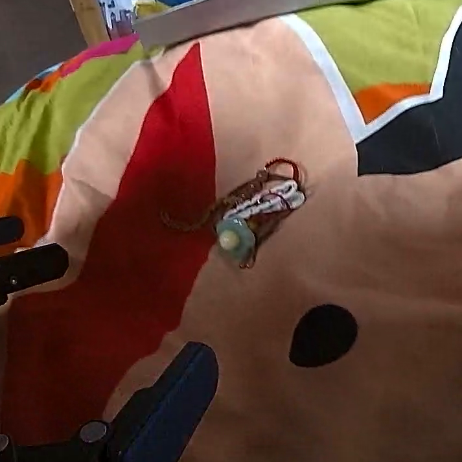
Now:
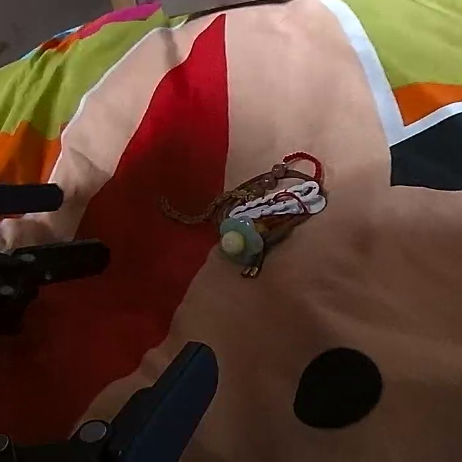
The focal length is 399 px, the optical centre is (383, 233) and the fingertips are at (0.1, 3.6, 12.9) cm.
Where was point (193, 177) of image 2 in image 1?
[187, 191]
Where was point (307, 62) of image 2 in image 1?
[277, 78]
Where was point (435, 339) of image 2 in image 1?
[406, 296]
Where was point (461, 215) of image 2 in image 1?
[420, 193]
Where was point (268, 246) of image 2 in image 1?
[259, 239]
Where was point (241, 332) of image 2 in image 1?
[243, 311]
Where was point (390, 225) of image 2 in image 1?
[361, 210]
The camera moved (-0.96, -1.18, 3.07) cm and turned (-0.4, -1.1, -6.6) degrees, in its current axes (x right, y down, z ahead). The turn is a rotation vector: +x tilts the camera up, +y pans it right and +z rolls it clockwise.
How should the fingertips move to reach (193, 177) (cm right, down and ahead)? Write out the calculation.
In image 1: (187, 191)
Lens distortion: too large to triangulate
Depth by eye: about 22.9 cm
Right of the camera: about -12.0 cm
Down from the camera: about -3.5 cm
Offset = (right, down, depth) - fingertips = (-12.0, -3.5, 22.9) - (0.1, 3.6, 12.9) = (-12.1, -7.1, 10.0) cm
Between the fingers? no
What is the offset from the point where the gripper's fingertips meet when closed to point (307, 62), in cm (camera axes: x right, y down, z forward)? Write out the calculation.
In image 1: (277, 78)
Lens distortion: too large to triangulate
Depth by eye: about 24.0 cm
Right of the camera: about -5.0 cm
Down from the camera: about -11.1 cm
Offset = (right, down, depth) - fingertips = (-5.0, -11.1, 24.0) - (0.1, 3.6, 12.9) = (-5.1, -14.7, 11.1) cm
Between the fingers? no
